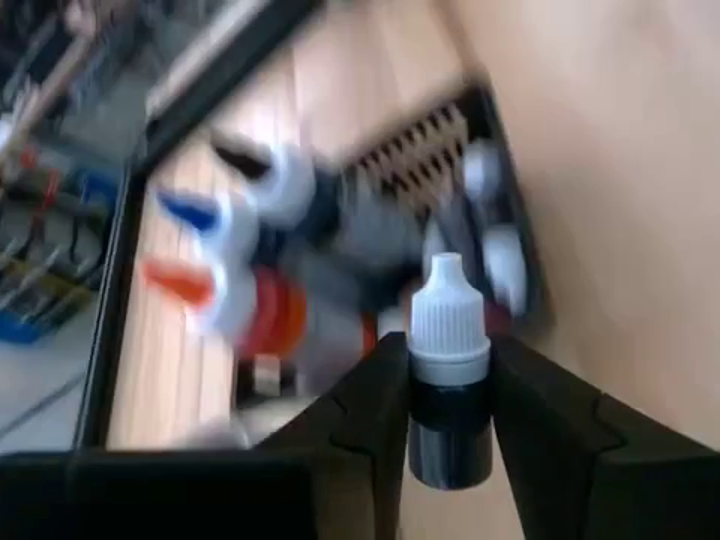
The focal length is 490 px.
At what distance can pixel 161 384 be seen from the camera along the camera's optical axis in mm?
396

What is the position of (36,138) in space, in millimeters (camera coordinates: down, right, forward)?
(-605, -1482, 2376)

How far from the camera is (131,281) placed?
508 mm

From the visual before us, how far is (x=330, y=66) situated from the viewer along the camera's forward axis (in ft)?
1.291

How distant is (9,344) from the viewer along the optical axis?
333.1cm

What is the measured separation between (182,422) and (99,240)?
9.230 ft

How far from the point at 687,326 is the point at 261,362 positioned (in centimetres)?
16.7

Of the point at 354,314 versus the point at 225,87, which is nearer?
the point at 354,314

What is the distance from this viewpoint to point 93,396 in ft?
1.432

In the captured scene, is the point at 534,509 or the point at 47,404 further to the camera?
the point at 47,404

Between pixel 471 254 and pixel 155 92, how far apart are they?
23.36 inches

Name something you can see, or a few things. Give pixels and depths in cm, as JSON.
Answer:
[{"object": "white cap", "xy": [450, 314], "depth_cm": 9.2}, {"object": "tiny dark bottle", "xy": [450, 428], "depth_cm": 9.4}]

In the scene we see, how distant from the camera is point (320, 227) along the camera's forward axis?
0.211 metres

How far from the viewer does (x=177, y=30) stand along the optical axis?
10.486 feet

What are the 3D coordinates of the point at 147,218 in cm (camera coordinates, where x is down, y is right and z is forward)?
(-5.5, -22.5, 54.2)

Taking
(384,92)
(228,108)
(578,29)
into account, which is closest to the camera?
(578,29)

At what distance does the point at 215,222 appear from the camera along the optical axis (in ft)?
0.686
